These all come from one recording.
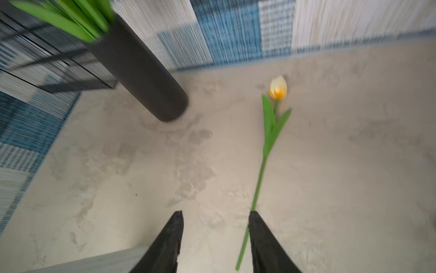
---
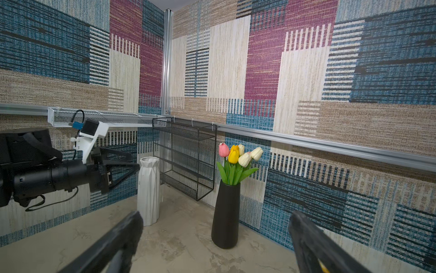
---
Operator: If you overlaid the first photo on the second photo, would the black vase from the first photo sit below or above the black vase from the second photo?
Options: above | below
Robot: above
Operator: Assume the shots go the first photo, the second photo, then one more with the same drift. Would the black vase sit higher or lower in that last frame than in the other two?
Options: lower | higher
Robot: lower
